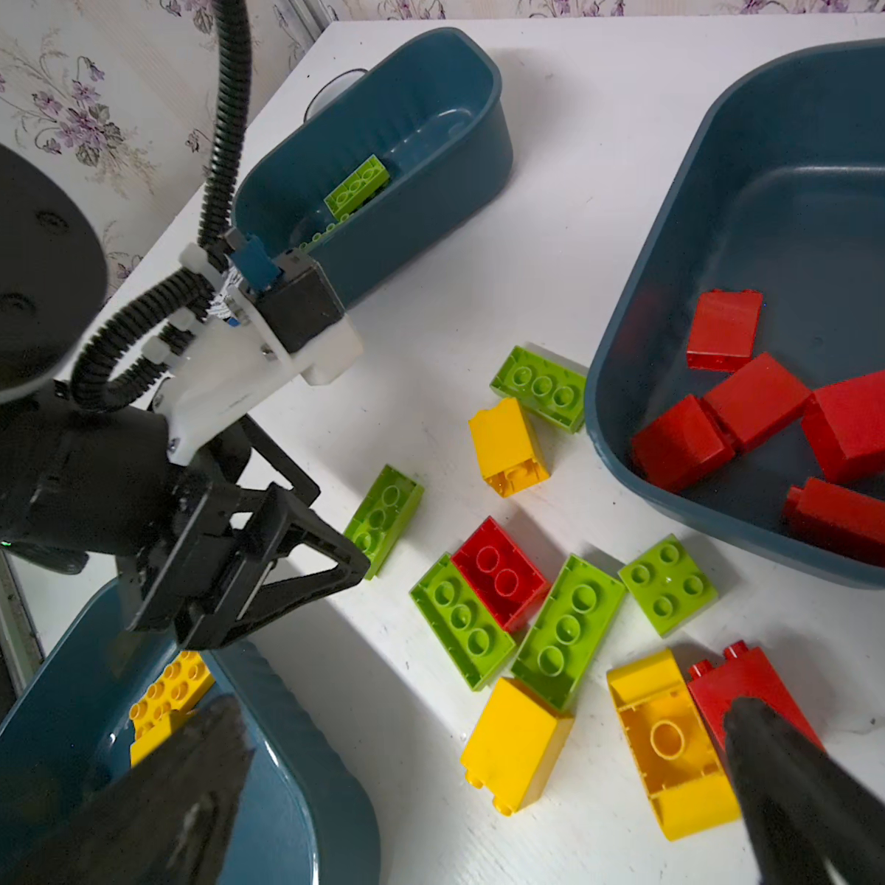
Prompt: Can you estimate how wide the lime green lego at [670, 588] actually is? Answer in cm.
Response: about 3.1 cm

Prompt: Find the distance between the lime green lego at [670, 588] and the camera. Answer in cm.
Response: about 22.7 cm

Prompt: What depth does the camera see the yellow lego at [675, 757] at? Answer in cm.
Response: about 20.0 cm

